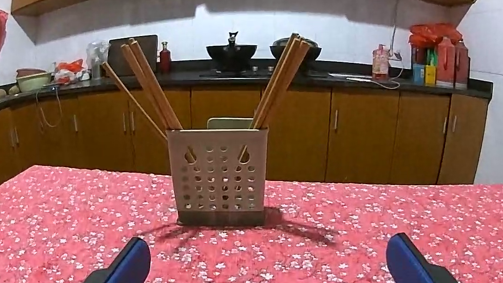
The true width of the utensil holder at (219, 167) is 0.128 m.
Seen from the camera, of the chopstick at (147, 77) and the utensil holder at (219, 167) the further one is the utensil holder.
